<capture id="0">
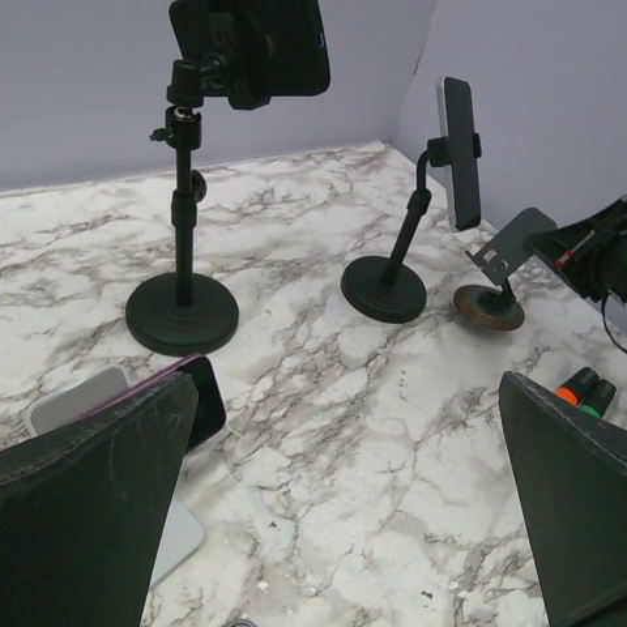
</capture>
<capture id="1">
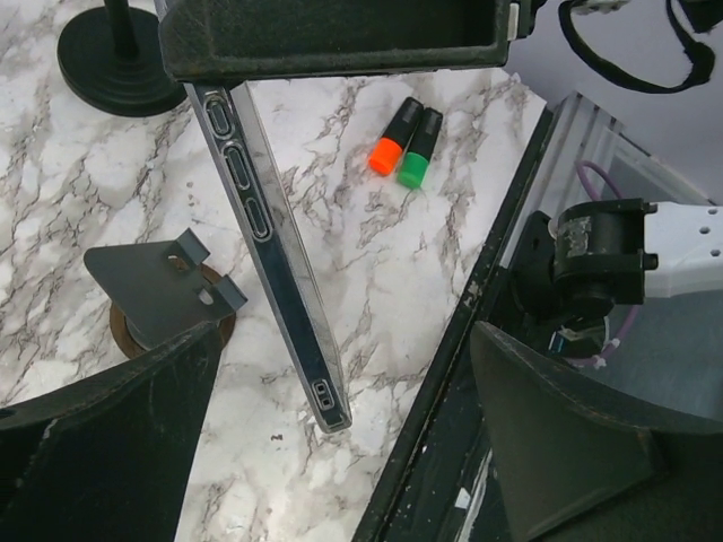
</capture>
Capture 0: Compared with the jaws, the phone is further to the right in the image.
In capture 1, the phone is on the left.
